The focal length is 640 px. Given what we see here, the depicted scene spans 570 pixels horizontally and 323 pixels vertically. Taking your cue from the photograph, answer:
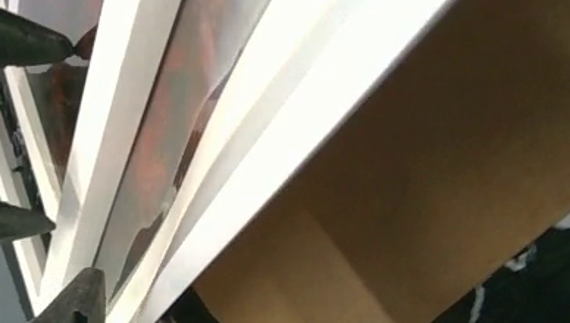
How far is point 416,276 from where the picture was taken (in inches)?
5.60

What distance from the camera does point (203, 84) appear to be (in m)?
0.201

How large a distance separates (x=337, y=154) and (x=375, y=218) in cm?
1.8

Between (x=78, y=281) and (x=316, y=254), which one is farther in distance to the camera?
(x=316, y=254)

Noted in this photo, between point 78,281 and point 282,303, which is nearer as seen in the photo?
point 78,281

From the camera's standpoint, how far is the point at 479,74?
12.4 centimetres

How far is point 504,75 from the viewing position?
12.0 cm

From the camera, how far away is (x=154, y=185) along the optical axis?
242 millimetres

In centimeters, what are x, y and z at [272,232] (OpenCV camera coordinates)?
(-0.4, 2.0, 18.3)

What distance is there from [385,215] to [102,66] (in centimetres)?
12.6

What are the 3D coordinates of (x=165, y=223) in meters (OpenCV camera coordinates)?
(-0.045, 0.023, 0.233)

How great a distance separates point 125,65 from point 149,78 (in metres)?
0.013

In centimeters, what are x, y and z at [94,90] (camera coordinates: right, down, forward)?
(-7.1, -2.7, 23.3)

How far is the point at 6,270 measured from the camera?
1.825ft

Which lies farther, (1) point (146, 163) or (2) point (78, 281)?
(1) point (146, 163)

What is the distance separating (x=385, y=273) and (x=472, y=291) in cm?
2.2

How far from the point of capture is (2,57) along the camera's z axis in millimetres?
292

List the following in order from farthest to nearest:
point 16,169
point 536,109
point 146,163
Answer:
point 16,169 > point 146,163 > point 536,109

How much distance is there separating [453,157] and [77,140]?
174mm

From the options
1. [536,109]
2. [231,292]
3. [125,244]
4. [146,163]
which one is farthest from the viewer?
[125,244]

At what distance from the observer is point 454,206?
0.132 metres

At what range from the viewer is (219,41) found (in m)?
0.189

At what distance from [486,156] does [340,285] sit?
54mm
